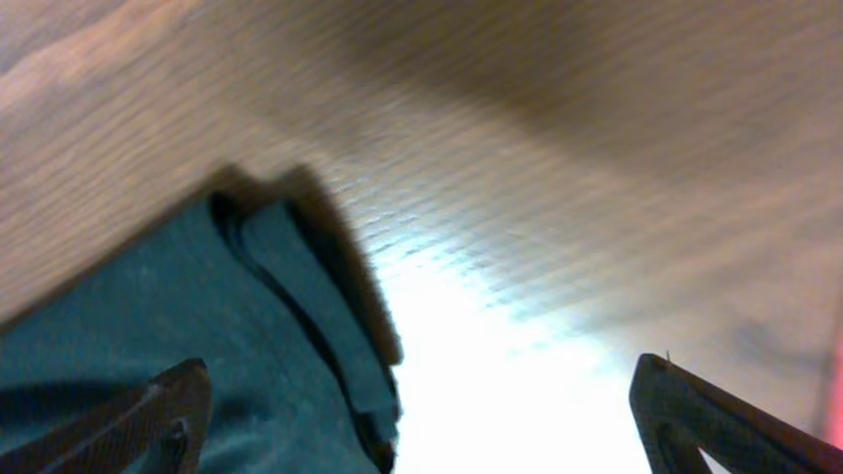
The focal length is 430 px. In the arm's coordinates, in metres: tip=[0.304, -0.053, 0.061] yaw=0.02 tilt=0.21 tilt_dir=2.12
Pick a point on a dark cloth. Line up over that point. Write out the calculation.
Dark cloth: pixel (220, 294)
Spot straight below the gripper: (438, 279)
Gap right in the picture ≈ -0.087 m
Gap up in the picture ≈ -0.009 m
Picture right, in the arm's axes = (cos(yaw), sin(yaw)) = (cos(0.02), sin(0.02)) = (1.000, 0.020)
Picture up, in the arm's axes = (-sin(yaw), cos(yaw)) = (-0.020, 1.000)
Move = gap right * picture right + gap up * picture up = -0.087 * (1.000, 0.020) + (-0.009) * (-0.020, 1.000) = (-0.087, -0.011) m
Target = tip + move = (0.304, -0.053) + (-0.087, -0.011) = (0.217, -0.064) m
Distance to move = sqrt((-0.087)^2 + (-0.011)^2) = 0.088 m
Lined up before moving (within 0.02 m)? 0.088 >= 0.02, so no
